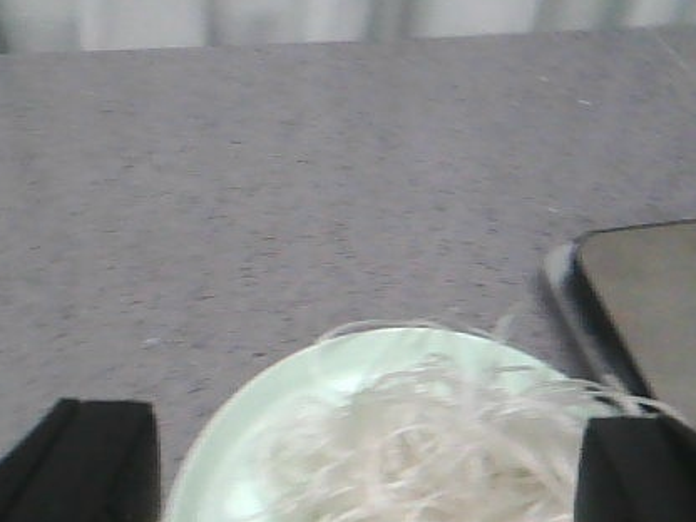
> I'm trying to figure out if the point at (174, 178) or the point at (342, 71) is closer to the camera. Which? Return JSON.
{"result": "point at (174, 178)"}
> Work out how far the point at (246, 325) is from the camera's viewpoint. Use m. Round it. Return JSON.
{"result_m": 0.38}
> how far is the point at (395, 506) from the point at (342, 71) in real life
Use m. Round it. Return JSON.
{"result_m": 0.36}
